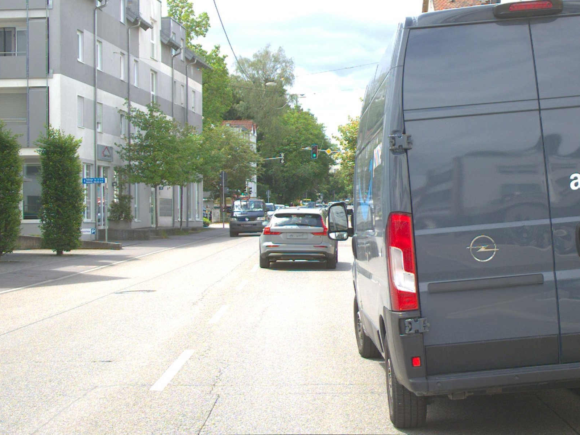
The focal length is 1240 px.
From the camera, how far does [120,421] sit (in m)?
8.90

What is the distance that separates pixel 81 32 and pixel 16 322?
123 feet

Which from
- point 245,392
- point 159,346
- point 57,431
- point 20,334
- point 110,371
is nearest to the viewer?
point 57,431

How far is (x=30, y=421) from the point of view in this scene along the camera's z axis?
913 centimetres

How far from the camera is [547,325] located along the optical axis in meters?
7.39

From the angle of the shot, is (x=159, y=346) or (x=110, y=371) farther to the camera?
(x=159, y=346)

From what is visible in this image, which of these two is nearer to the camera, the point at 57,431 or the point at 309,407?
the point at 57,431

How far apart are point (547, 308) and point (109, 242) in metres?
40.5

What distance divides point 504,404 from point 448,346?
1104mm

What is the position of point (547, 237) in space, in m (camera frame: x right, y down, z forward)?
(1.53, 0.12, 7.37)

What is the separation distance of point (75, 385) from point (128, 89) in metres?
51.2

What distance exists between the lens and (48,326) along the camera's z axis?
16802mm

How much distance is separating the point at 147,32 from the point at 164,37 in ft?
16.6

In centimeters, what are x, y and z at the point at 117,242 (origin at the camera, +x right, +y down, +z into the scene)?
(-651, 94, 4705)

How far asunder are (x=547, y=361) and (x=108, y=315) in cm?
1171

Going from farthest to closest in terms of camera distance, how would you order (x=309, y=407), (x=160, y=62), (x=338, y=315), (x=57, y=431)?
(x=160, y=62) → (x=338, y=315) → (x=309, y=407) → (x=57, y=431)

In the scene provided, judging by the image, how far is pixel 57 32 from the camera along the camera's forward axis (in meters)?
52.0

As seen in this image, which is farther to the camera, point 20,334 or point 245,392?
point 20,334

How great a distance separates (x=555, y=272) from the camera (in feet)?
24.3

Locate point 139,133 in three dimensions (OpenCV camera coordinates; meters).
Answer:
(-7.66, -4.21, 63.21)

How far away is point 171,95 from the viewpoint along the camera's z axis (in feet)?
233

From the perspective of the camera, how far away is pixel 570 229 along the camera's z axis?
24.3ft

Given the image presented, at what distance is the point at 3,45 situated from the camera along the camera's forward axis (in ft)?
143
